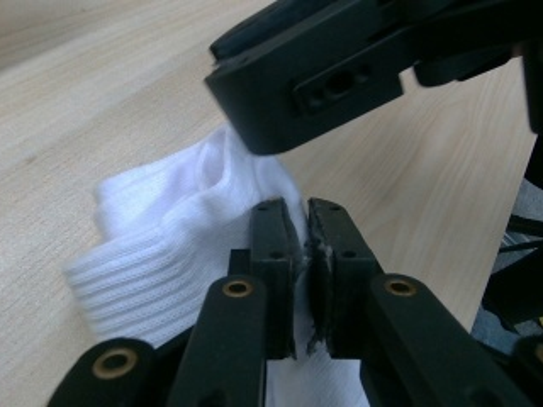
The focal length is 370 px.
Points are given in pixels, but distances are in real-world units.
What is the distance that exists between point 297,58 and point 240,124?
21mm

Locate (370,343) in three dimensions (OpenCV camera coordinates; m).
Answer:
(0.019, 0.027, 0.070)

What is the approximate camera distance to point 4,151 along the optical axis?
12.9cm

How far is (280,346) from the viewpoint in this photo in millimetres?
77

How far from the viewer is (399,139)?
0.717 ft

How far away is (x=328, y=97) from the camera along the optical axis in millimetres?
81

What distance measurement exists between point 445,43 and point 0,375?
5.71 inches

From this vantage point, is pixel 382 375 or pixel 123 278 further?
pixel 123 278

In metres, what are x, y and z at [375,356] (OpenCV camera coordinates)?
(0.019, 0.028, 0.068)

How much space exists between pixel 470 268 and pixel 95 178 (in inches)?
7.52

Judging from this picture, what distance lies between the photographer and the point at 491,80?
0.293 meters

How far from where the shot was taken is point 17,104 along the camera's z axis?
0.450ft

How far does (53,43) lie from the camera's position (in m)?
0.153

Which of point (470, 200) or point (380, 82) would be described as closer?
point (380, 82)

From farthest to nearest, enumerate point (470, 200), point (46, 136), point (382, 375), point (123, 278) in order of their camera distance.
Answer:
1. point (470, 200)
2. point (46, 136)
3. point (123, 278)
4. point (382, 375)

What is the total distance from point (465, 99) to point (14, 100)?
27.3 centimetres

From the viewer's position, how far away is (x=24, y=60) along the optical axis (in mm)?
145
